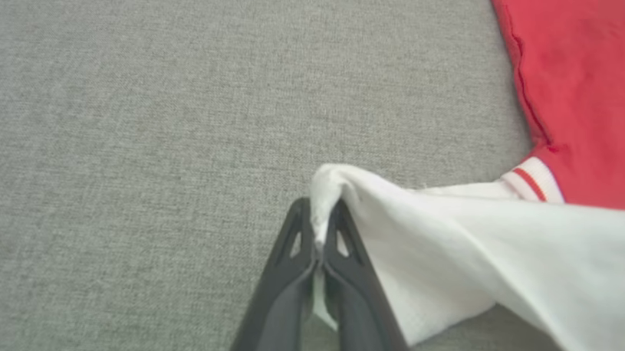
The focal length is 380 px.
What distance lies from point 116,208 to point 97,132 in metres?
0.039

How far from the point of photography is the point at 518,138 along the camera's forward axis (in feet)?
0.566

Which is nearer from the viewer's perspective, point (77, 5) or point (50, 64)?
point (50, 64)

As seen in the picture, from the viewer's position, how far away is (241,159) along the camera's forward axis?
0.502 ft

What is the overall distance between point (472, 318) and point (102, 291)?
126 millimetres

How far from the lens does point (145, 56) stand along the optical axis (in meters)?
0.183

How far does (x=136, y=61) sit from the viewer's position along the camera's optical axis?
0.589ft

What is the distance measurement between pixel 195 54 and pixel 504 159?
0.505ft

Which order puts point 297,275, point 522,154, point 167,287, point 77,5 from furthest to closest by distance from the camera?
1. point 77,5
2. point 522,154
3. point 167,287
4. point 297,275

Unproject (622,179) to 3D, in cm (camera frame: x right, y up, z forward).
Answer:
(13.1, -0.2, 15.7)

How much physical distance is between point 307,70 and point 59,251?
0.130 metres

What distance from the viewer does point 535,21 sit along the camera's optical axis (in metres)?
0.221

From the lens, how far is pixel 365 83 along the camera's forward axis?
7.20 inches

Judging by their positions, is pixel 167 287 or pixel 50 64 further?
pixel 50 64

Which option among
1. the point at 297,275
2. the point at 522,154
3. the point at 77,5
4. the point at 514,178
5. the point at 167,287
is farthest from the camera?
the point at 77,5

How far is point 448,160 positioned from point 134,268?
131mm

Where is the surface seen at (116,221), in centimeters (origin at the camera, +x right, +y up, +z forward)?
(-7.2, -1.7, 13.4)

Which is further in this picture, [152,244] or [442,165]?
[442,165]

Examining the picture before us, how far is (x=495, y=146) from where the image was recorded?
16.8 centimetres

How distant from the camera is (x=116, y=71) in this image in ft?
0.575

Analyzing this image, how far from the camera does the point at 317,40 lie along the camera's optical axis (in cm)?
19.9

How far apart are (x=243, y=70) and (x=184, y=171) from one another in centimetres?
6.2

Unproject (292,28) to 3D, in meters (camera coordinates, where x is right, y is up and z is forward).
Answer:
(-0.011, 0.080, 0.203)
